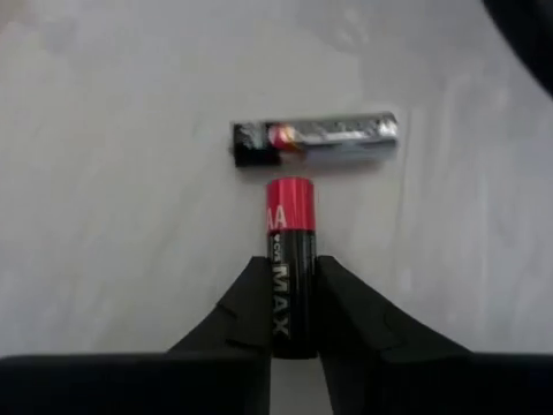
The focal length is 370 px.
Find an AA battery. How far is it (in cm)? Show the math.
Position in the image: (290, 280)
Opposite edges: (289, 177), (295, 357)
Span in the image = sqrt((295 - 289)^2 + (357 - 177)^2) = 180 px
Actual span ≈ 4.6 cm
Distance from the camera = focal length * actual span / span in the image = 370 * 4.6 / 180 = 9.5 cm
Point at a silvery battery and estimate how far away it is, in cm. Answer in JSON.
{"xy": [315, 140], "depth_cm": 10.4}
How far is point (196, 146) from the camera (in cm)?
11.8
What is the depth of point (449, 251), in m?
0.109
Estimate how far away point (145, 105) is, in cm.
12.1
